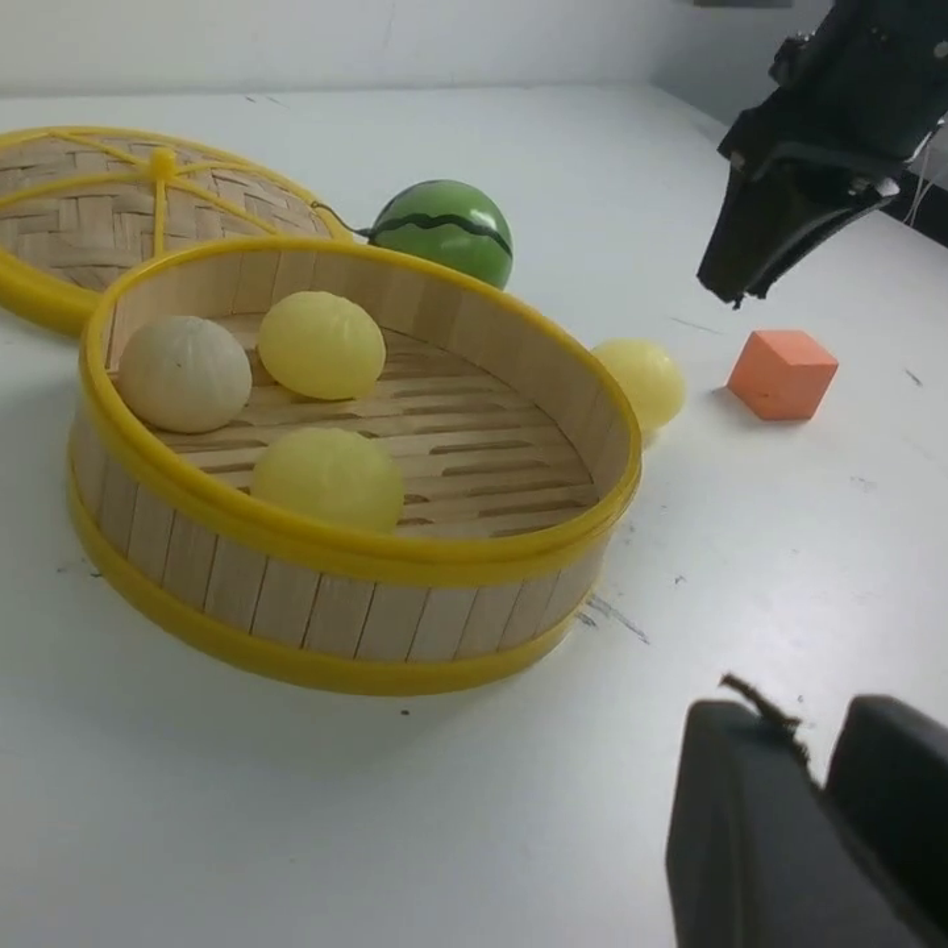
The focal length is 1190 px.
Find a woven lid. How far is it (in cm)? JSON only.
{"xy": [88, 199], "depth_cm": 57.8}
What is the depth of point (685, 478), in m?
0.562
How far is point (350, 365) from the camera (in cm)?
48.2
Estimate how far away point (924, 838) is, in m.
0.096
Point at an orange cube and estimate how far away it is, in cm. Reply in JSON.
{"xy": [785, 366], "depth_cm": 60.6}
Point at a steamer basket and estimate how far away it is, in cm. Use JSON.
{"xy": [421, 610], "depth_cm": 38.7}
